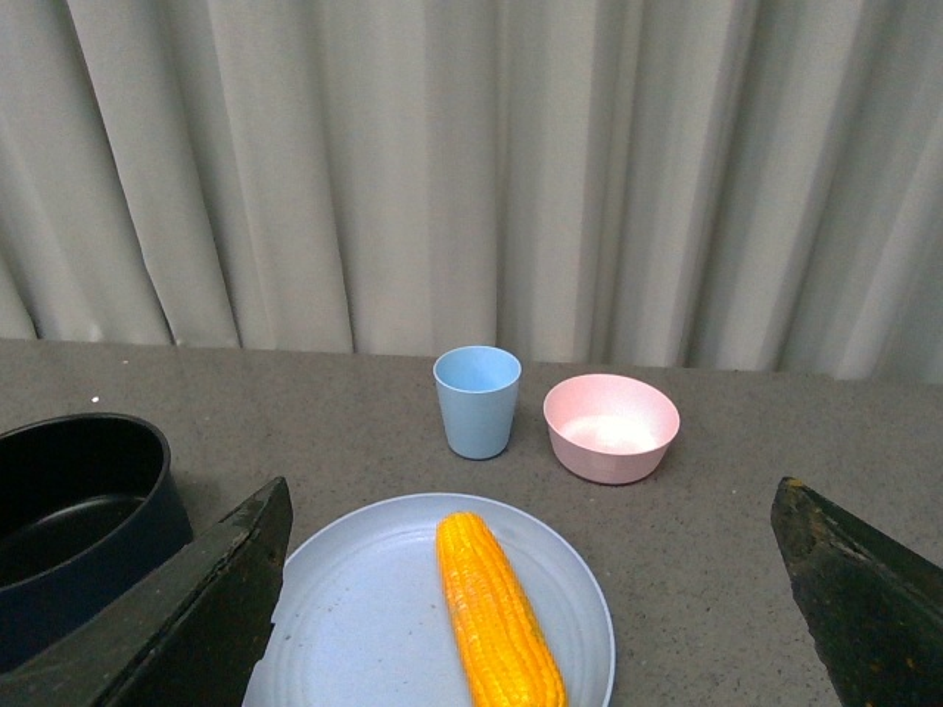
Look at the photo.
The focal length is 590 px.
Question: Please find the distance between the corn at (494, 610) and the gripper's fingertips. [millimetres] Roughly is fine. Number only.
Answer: 270

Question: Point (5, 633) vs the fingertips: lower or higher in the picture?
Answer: lower

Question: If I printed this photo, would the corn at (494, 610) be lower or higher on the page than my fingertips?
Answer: lower

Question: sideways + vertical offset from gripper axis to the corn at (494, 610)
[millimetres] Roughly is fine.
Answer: 4 right, 227 down

